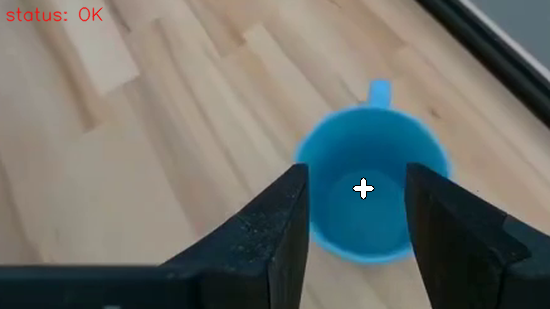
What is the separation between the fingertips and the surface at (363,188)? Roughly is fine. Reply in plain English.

Straight-line range from the fingertips to the surface at (363,188): 209 mm.

